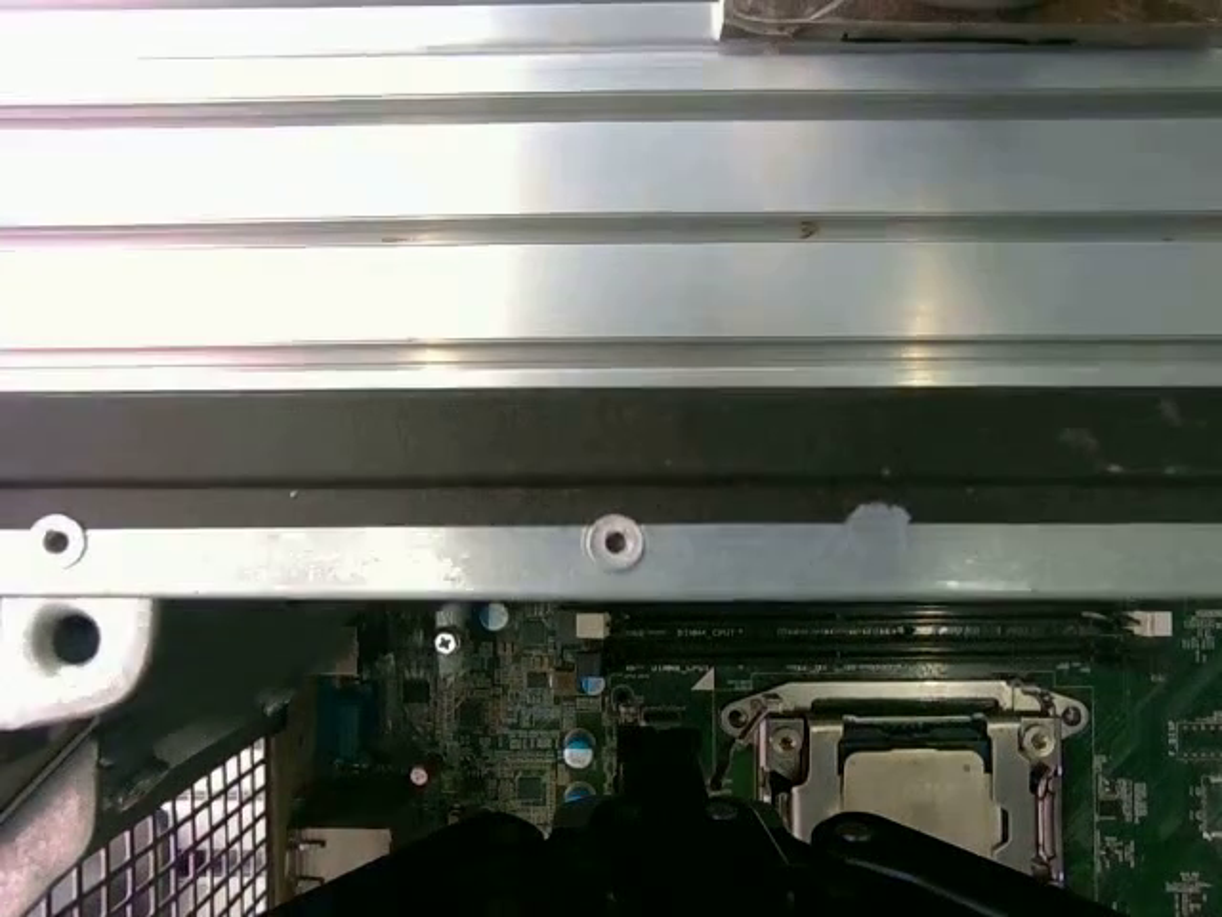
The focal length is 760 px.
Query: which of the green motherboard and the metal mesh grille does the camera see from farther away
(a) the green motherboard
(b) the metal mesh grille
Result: (a) the green motherboard
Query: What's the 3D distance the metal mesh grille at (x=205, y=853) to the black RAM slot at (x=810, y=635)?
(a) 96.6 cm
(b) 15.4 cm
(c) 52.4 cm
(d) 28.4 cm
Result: (b) 15.4 cm
